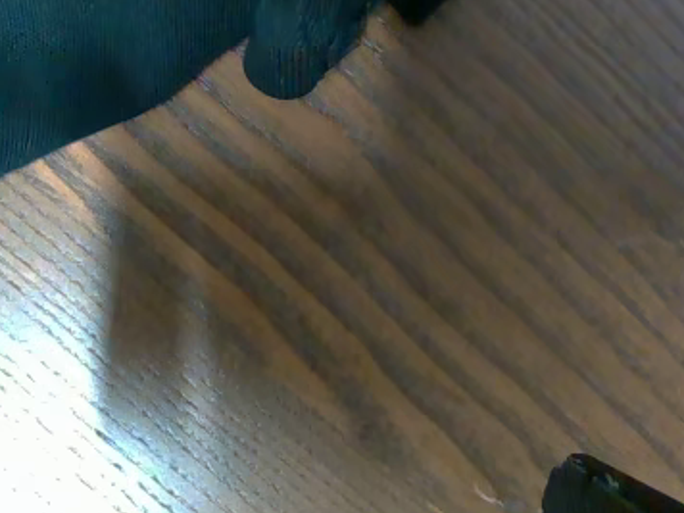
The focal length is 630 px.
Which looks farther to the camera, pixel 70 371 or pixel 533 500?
pixel 533 500

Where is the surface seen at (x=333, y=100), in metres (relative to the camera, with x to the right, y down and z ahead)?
(-0.003, -0.037, 0.151)

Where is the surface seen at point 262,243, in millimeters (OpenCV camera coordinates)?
(-19, -3, 148)

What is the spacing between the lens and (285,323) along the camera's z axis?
0.150 m

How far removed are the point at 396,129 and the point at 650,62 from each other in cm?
6.6

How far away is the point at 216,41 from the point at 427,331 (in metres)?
0.084

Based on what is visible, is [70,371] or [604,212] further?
[604,212]

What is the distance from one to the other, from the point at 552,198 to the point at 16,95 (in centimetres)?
12.7

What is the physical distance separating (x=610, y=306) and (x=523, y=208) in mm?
33

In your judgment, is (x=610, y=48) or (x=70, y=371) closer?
(x=70, y=371)

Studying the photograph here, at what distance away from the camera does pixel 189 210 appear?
145 mm

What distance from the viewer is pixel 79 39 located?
0.125 m

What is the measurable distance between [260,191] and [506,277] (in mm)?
64

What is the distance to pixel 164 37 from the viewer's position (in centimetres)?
12.9

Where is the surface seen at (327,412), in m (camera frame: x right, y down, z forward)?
(-0.004, 0.038, 0.152)

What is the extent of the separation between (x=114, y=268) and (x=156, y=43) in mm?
52

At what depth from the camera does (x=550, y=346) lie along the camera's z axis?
163mm

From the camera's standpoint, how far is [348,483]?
0.505 ft

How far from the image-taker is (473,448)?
0.160 meters

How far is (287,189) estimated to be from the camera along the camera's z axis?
14.9cm

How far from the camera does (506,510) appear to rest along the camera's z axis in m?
0.162
